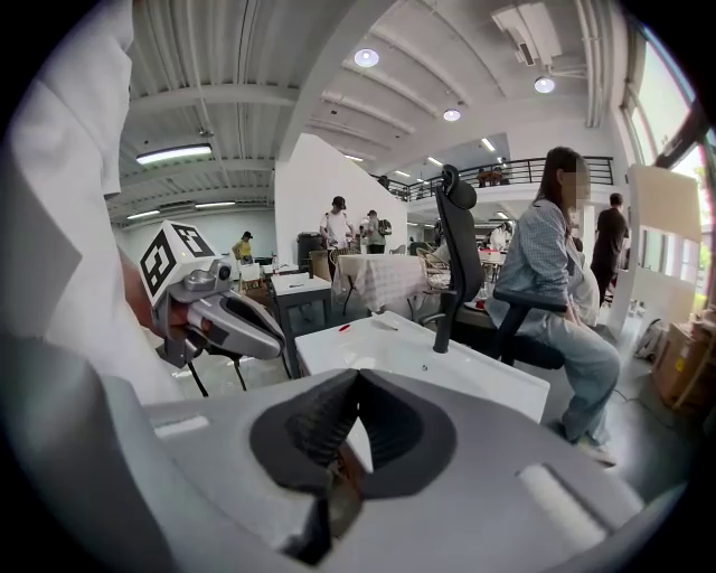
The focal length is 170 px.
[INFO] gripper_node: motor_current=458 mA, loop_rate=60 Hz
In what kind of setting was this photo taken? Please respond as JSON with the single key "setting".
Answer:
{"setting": "large indoor workspace"}
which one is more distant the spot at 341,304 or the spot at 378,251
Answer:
The spot at 378,251
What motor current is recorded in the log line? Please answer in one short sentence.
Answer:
The recorded motor current is 458 mA.
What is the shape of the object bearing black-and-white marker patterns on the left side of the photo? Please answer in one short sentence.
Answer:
It is shaped like a cube.
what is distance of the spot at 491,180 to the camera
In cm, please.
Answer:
419 centimeters
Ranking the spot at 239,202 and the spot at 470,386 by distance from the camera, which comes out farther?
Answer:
The spot at 239,202
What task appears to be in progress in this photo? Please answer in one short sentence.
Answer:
Someone appears to be operating hand-held grippers near a white work surface.
